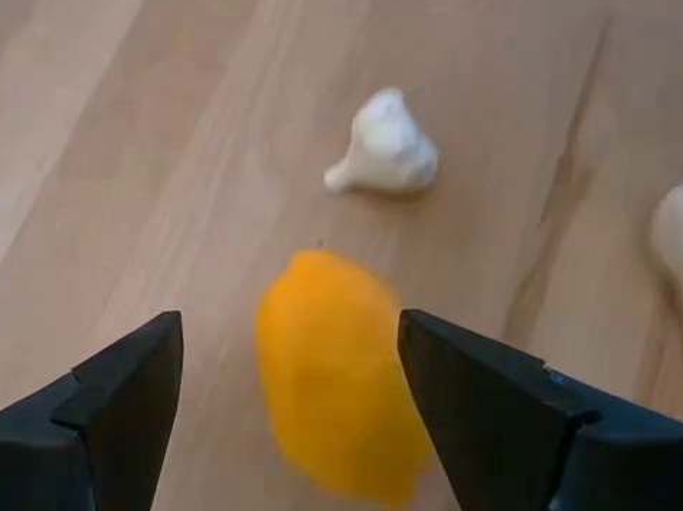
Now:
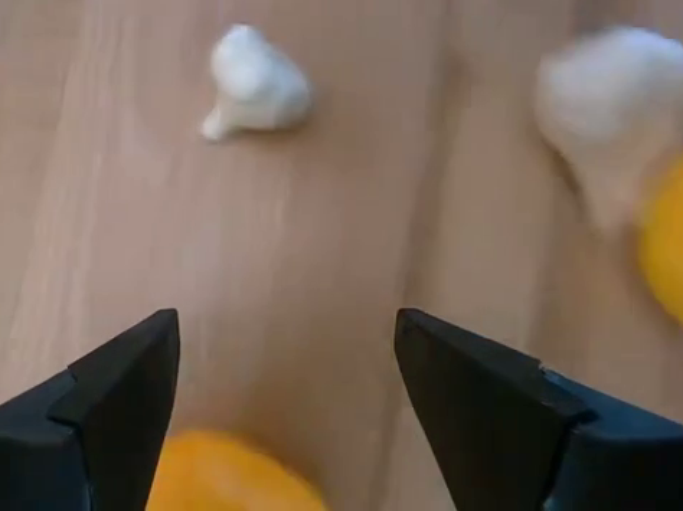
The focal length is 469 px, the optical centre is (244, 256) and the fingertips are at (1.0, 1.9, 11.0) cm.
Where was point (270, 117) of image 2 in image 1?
[402, 178]
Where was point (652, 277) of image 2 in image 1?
out of view
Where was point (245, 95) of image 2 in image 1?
[386, 153]
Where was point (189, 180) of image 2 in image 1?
[300, 222]
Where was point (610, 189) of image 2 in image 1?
out of view
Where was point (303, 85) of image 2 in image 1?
[434, 158]
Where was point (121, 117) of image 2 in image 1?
[250, 151]
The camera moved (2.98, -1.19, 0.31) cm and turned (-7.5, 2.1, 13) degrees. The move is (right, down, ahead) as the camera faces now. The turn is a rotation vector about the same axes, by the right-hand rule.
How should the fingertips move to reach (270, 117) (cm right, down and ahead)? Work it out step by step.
Match in image 1: (402, 178)
Lens distortion: small
Corrected for the turn = (402, 178) rotated by (7.5, -2.1, -13) degrees = (359, 82)
Shift in x = 359 − 270 = 89 px
Pixels from centre = 359 − 244 = 115 px
Depth = (focal length × move right − pixels from centre × move ahead) / shift = (469 × 2.98 − 115 × 0.31) / 89 = (1397.62 − 35.65) / 89 = 1361.97 / 89 = 15.3 cm
Right of the camera = (x − centre x) × depth / focal length = (270 − 244) × 15.3 / 469 = 0.8 cm
Down from the camera = (y − centre y) × depth / focal length = (117 − 256) × 15.3 / 469 = -4.5 cm
Offset = (right, down, depth) − fingertips = (0.8, -4.5, 15.3) − (1.0, 1.9, 11.0) = (-0.2, -6.4, 4.3) cm
If I closed now, would that point be between the fingertips? no
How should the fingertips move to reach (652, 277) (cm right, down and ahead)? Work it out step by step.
Match in image 1: out of view, so can't triangulate
Estimated depth ≈ 15.3 cm
Right of the camera ≈ 13.5 cm
Down from the camera ≈ 0.7 cm
Offset = (right, down, depth) − fingertips = (13.5, 0.7, 15.3) − (1.0, 1.9, 11.0) = (12.5, -1.2, 4.3) cm
If I closed now, would that point be between the fingertips? no
